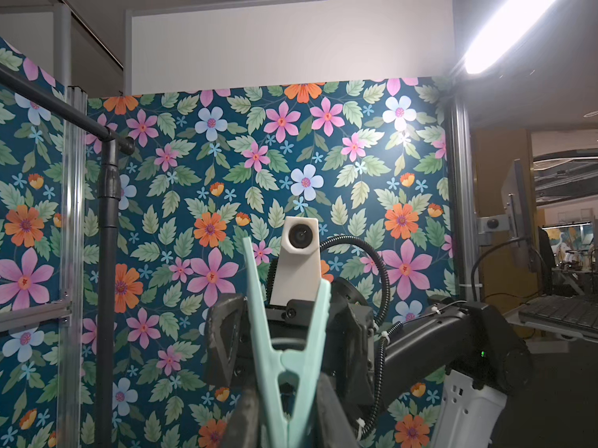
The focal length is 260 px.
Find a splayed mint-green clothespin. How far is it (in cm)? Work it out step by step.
Position in the image: (287, 365)
Endpoints: (254, 355), (323, 350)
Apparent size = √((323 - 254)² + (355 - 350)²) = 69 px
Physical size ≈ 2.3 cm
Depth = focal length × physical size / apparent size = 260 × 2.3 / 69 = 8.7 cm
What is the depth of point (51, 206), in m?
0.646
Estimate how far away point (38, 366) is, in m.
0.617
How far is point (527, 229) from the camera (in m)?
0.548
